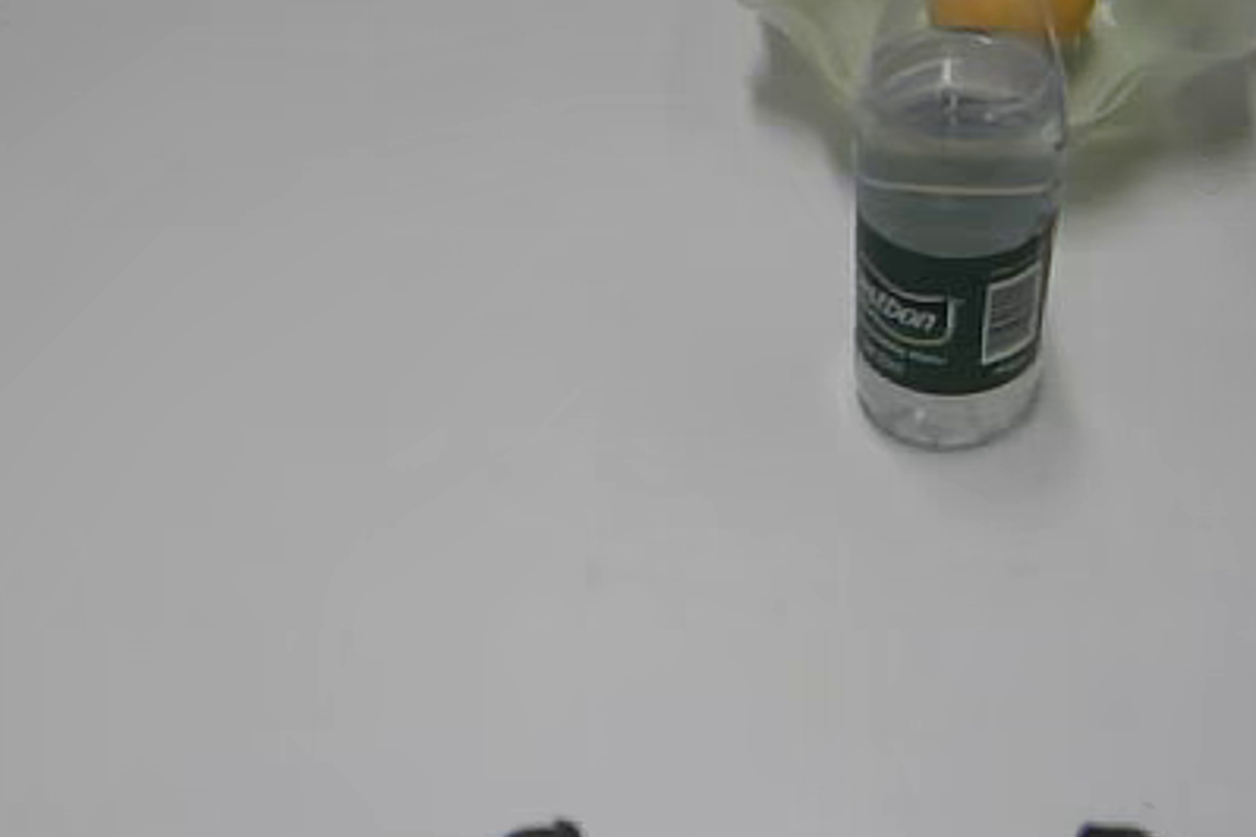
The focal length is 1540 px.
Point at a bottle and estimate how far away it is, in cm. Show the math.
Position in the image: (964, 89)
Edges: (857, 143), (1062, 143)
Size in pixels = 1062 − 857 = 205 px
True size ≈ 5.4 cm
Distance = focal length × true size ÷ size in pixels = 1540 × 5.4 ÷ 205 = 40.6 cm
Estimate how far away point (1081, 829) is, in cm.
39.1
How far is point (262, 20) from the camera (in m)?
0.660
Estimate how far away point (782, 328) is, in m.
0.521
